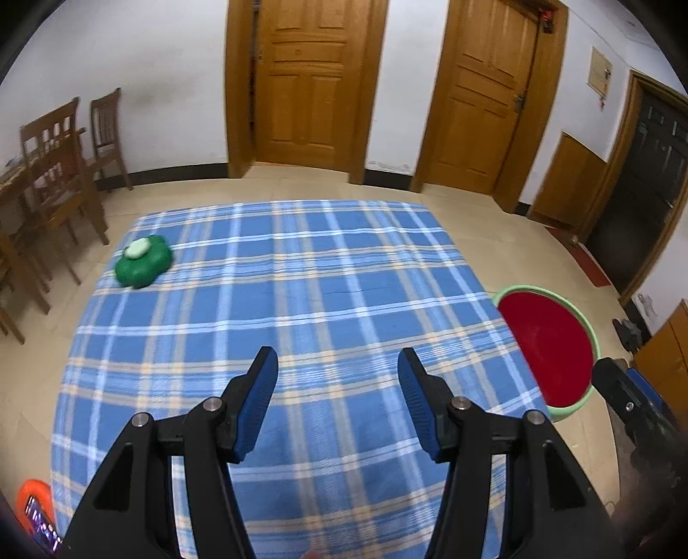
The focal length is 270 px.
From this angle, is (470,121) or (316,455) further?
(470,121)

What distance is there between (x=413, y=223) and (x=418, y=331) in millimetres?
223

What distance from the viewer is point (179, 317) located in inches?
9.99

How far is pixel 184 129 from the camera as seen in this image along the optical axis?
4.595 feet

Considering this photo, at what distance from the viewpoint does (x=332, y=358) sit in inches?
9.58

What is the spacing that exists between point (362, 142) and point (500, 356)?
1649mm

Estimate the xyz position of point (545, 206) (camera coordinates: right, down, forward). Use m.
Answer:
(1.826, -0.693, 1.763)

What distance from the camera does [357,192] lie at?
1.688 meters

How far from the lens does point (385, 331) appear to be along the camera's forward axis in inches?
10.64

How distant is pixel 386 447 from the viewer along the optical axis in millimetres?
186

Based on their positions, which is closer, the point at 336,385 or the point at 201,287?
the point at 336,385

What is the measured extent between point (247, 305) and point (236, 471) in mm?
173

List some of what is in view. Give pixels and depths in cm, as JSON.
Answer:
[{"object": "blue plaid tablecloth", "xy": [301, 301], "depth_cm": 28.8}]

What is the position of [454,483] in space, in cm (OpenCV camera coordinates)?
(2.7, 4.7, 4.5)

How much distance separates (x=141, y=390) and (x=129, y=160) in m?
2.313

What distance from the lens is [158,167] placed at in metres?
1.584

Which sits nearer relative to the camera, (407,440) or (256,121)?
(407,440)

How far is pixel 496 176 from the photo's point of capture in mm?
1901
